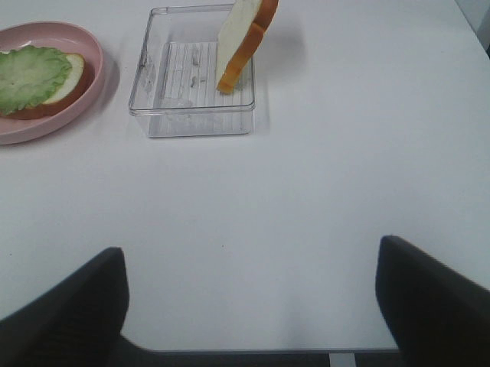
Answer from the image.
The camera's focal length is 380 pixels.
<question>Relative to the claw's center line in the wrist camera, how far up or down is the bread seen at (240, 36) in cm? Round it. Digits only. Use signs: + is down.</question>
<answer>-6</answer>
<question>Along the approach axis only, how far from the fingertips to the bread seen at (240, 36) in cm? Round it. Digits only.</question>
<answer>34</answer>
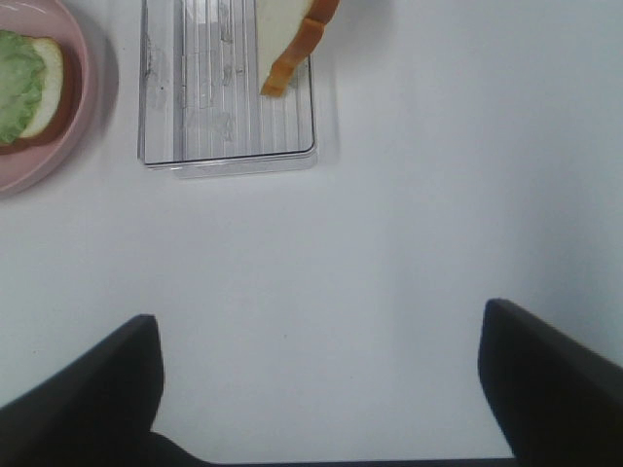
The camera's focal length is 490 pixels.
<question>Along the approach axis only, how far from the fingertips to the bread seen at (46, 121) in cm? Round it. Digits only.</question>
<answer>31</answer>
